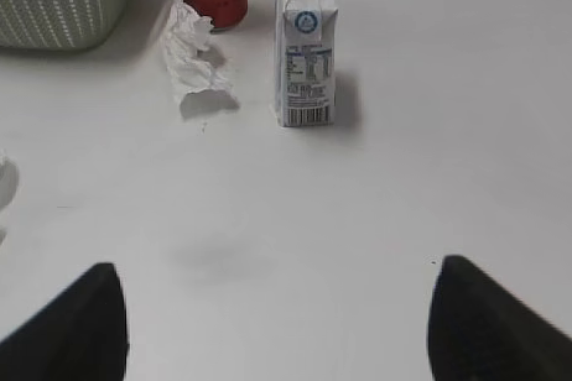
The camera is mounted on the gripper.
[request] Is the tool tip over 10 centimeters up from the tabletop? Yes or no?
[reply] yes
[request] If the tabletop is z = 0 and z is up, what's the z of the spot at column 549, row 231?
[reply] 0.0 centimeters
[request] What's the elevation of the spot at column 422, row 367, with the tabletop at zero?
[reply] 0.0 centimeters
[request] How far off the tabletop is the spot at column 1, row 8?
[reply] 5.3 centimeters
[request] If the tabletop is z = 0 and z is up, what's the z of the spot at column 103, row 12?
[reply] 3.8 centimeters
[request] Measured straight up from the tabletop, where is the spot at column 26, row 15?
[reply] 4.8 centimeters
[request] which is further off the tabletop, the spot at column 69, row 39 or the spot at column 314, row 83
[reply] the spot at column 314, row 83
